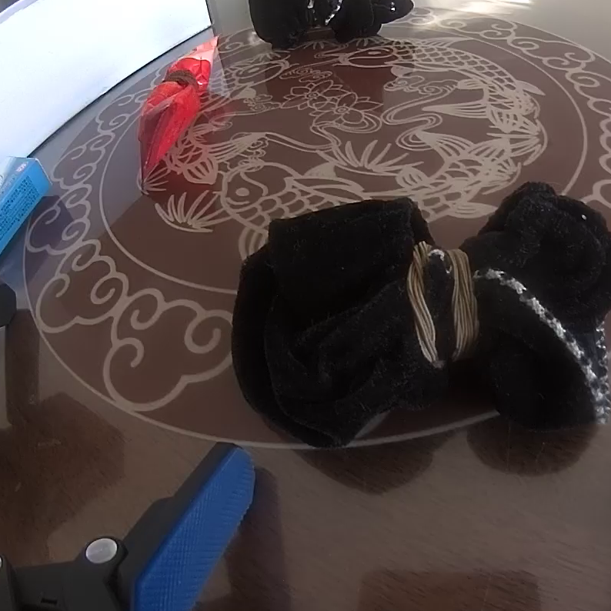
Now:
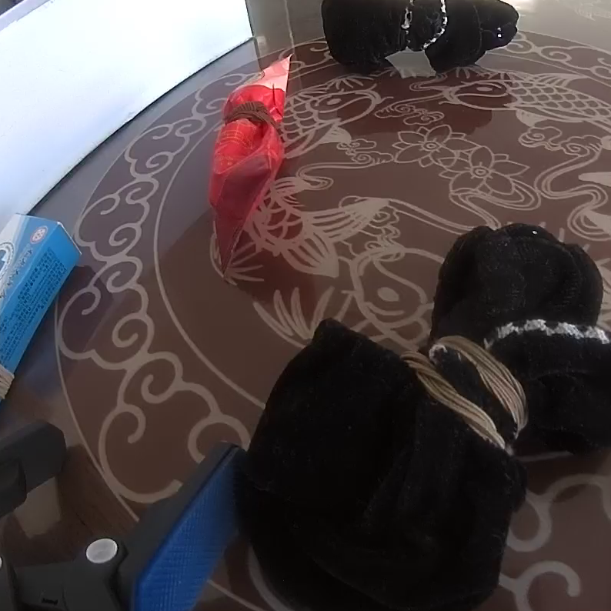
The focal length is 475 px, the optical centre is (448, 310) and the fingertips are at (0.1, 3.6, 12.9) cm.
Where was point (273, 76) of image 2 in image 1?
[203, 50]
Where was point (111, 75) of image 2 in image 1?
[89, 58]
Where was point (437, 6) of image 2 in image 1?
out of view
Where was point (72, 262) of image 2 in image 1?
[44, 190]
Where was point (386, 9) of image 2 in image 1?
out of view
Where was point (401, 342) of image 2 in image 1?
[240, 220]
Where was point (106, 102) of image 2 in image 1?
[85, 77]
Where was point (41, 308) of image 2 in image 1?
[17, 221]
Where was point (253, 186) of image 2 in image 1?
[166, 124]
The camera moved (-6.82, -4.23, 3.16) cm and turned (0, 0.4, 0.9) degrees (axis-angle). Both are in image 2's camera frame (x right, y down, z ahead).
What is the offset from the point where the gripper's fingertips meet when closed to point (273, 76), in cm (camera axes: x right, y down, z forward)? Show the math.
In image 1: (203, 50)
Lens distortion: too large to triangulate
Depth by eye ≈ 18.8 cm
Right of the camera ≈ -8.0 cm
Down from the camera ≈ -10.8 cm
Offset = (right, down, depth) − fingertips = (-8.0, -10.8, 18.8) − (0.1, 3.6, 12.9) = (-8.1, -14.4, 5.9) cm
Between the fingers? no
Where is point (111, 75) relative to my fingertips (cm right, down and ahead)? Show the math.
In image 1: (89, 58)
Lens distortion: too large to triangulate
Depth by eye ≈ 19.7 cm
Right of the camera ≈ -19.5 cm
Down from the camera ≈ -13.6 cm
Offset = (right, down, depth) − fingertips = (-19.5, -13.6, 19.7) − (0.1, 3.6, 12.9) = (-19.6, -17.2, 6.8) cm
Between the fingers? no
